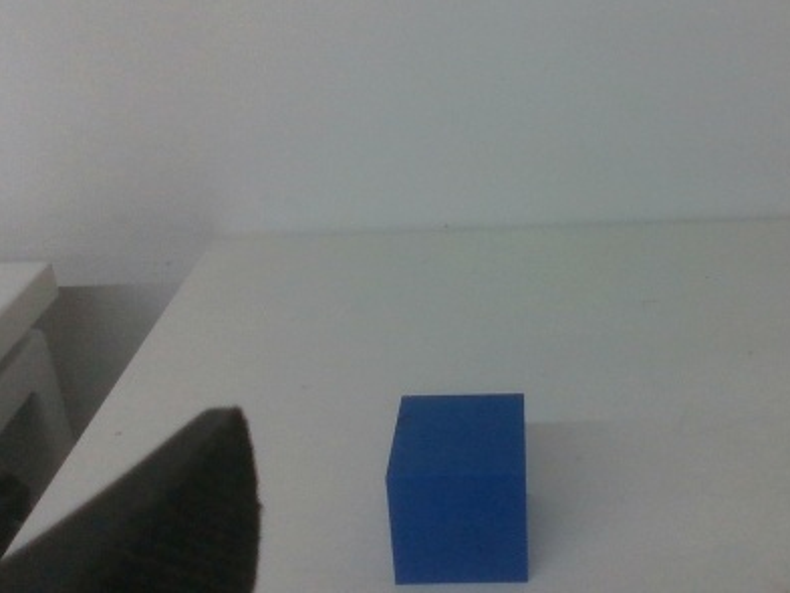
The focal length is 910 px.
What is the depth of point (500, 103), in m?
0.612
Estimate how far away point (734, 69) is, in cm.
60.8
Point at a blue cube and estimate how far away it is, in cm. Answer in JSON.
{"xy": [456, 470], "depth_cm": 31.9}
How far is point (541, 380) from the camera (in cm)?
47.5
